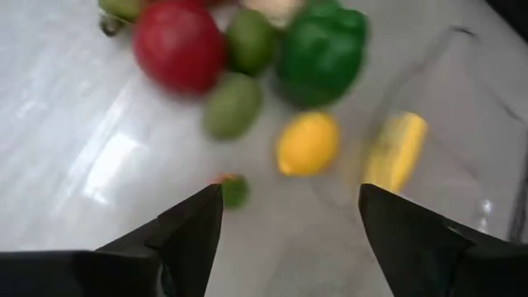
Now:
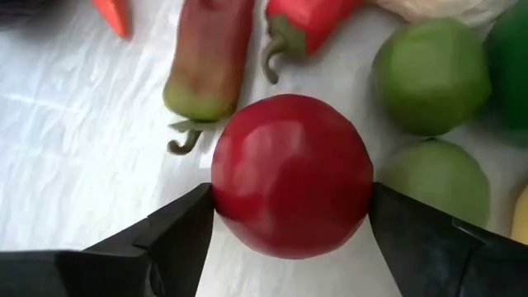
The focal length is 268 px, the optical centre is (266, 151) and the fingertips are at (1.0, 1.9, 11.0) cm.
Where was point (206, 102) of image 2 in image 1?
[130, 5]
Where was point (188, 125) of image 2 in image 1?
[115, 18]
